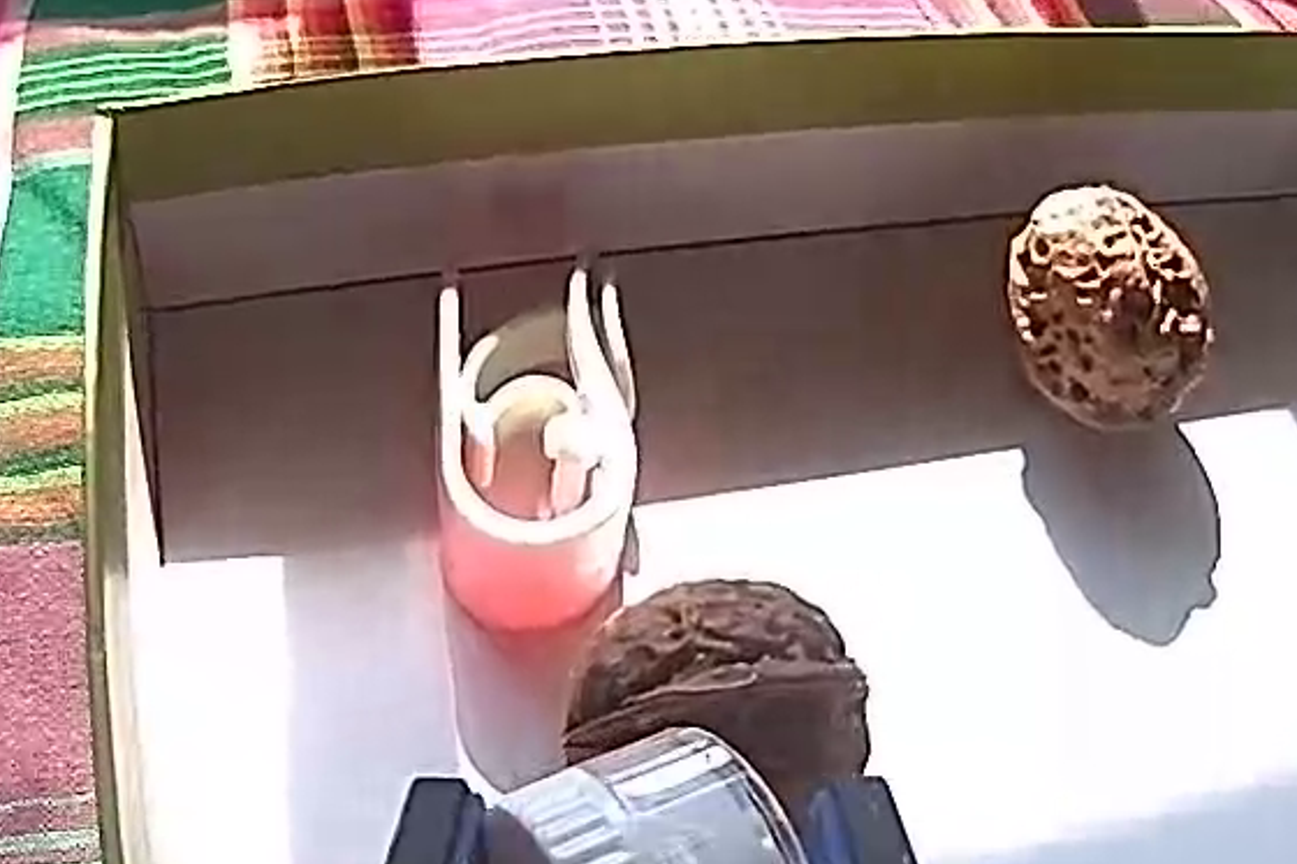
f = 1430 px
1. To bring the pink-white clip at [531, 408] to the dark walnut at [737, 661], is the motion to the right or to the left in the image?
right
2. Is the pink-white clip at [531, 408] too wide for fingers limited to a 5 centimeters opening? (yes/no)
no
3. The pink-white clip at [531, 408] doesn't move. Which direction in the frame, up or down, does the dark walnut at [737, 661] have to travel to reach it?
up
